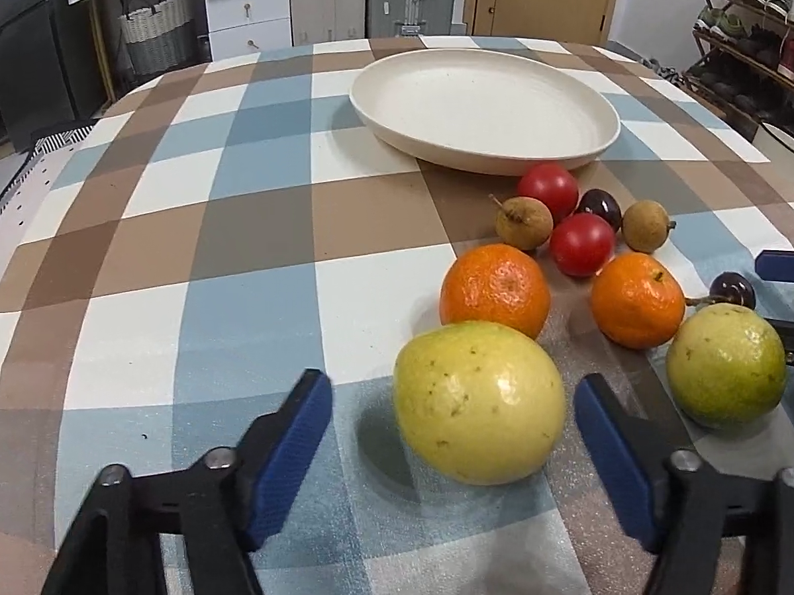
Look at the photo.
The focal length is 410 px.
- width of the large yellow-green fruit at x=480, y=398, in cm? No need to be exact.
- I'd say 5cm.
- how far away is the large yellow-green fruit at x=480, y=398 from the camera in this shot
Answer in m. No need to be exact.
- Around 0.10m.
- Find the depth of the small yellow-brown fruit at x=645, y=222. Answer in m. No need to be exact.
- 0.19m, roughly.
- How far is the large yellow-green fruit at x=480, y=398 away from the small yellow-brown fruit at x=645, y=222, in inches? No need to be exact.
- That's roughly 6in.
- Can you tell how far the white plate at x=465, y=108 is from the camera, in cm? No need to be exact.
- 30cm, roughly.
